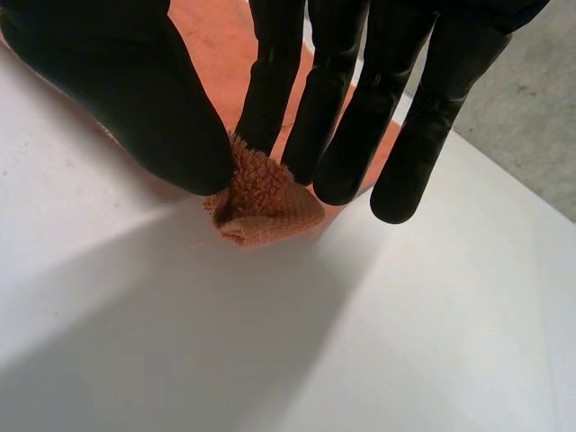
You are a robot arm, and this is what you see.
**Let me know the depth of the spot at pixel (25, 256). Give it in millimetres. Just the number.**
118

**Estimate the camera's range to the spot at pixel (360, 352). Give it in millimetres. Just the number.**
157

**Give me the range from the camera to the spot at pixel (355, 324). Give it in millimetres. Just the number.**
166

